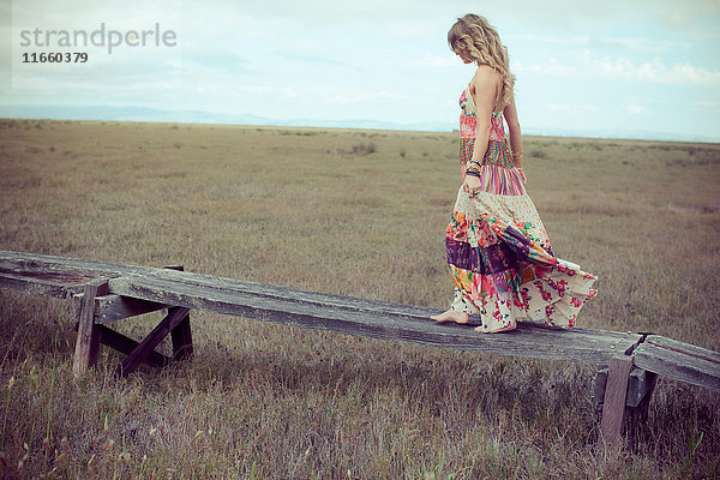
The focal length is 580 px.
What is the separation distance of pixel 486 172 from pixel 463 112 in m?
0.43

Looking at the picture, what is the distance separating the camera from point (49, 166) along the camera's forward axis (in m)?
20.1

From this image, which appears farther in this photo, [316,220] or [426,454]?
[316,220]

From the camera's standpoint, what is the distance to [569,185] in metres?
21.8

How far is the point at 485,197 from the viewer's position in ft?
11.6

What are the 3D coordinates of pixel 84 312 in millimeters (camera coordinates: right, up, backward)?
(-1951, -514, -4137)

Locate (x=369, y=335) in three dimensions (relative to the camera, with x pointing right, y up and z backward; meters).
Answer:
(0.05, -0.58, -3.55)

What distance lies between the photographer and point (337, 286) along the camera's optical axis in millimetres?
7141

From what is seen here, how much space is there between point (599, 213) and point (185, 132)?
6629 cm

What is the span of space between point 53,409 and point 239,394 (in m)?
1.09

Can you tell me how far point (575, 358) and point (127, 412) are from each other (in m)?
2.63

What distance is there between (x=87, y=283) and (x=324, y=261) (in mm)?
4577

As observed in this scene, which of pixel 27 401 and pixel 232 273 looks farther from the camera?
pixel 232 273

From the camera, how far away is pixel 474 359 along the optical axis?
192 inches

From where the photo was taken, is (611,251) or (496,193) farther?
(611,251)

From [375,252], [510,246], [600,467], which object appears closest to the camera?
[600,467]

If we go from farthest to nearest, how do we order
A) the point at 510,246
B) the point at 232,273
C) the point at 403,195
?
the point at 403,195 → the point at 232,273 → the point at 510,246

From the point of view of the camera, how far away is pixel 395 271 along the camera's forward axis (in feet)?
26.3

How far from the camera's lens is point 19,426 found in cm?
308

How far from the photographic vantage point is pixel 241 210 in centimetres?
1284

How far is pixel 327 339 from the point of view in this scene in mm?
5270

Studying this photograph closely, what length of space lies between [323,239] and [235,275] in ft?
9.10

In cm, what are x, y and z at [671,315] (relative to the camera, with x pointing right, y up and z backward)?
(343, -83, -644)
